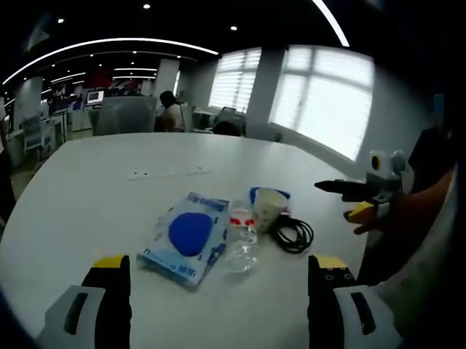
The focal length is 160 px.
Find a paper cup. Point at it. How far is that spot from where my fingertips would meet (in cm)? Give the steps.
Where the fingertips would meet: pixel (225, 240), depth ≈ 12.4 cm
Paper cup: pixel (271, 203), depth ≈ 31.9 cm
Ahead = object depth − fingertip depth = 31.9 − 12.4 = 19.5 cm
Right of the fingertips ≈ 9.3 cm
Down from the fingertips ≈ -0.4 cm
Total distance = √(ahead² + right² + down²) = √(19.5² + 9.3² + (-0.4)²) = 21.6 cm
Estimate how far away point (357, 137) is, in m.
1.449
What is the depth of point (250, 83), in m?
2.985
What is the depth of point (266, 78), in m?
2.579
